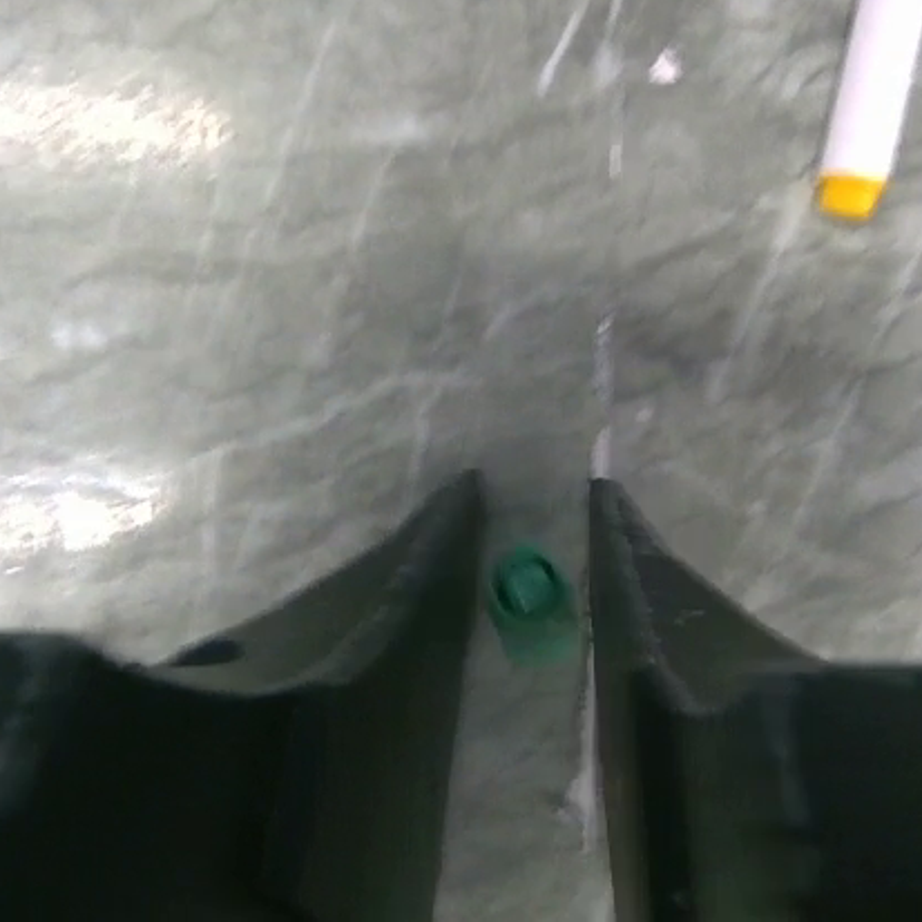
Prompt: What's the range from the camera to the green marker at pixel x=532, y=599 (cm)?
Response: The camera is 15.6 cm from the green marker at pixel x=532, y=599.

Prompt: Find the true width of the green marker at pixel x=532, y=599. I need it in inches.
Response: About 0.6 in across.

